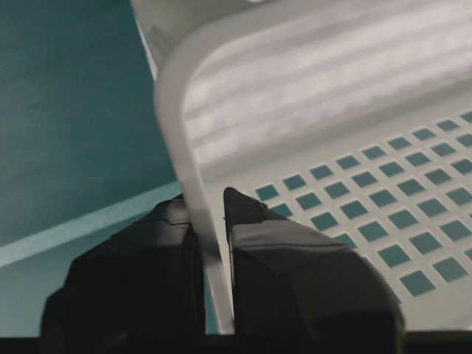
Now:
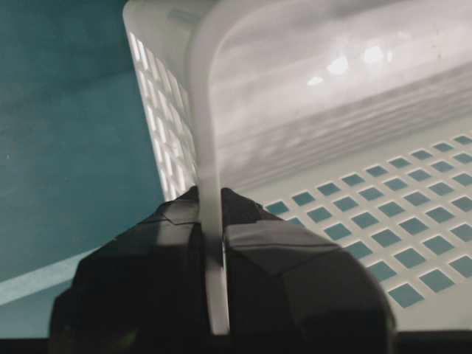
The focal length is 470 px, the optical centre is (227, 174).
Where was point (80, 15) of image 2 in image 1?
[82, 13]
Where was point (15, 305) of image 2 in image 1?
[46, 257]
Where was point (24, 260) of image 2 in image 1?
[52, 219]
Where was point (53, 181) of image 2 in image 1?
[70, 152]
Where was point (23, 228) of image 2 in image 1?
[49, 192]
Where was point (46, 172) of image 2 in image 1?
[64, 145]
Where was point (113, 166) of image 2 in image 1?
[119, 138]
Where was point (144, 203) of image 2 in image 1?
[148, 170]
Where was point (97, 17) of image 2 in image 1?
[96, 14]
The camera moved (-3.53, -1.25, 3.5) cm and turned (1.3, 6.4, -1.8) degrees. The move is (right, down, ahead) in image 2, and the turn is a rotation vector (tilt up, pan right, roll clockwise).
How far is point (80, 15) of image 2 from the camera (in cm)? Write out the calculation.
In image 1: (82, 13)
Lens distortion: small
Without the rotation = (82, 13) rotated by (-1.3, -6.4, 1.8) degrees = (29, 13)
Disparity in x = 29 − 80 = -51 px
Pixels from centre = 29 − 227 = -198 px
Depth = (focal length × move right − pixels from centre × move ahead) / disparity = (470 × (-3.53) − (-198) × 3.5) / (-51) = (-1659.1 − (-693)) / (-51) = -966.1 / (-51) = 18.9 cm
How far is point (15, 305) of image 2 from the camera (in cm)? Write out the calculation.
In image 1: (46, 257)
Lens distortion: small
Without the rotation = (46, 257) rotated by (-1.3, -6.4, 1.8) degrees = (-21, 266)
Disparity in y = 266 − 305 = -39 px
Pixels from centre = 266 − 174 = 92 px
Depth = (focal length × move down − pixels from centre × move ahead) / disparity = (470 × (-1.25) − 92 × 3.5) / (-39) = (-587.5 − 322) / (-39) = -909.5 / (-39) = 23.3 cm
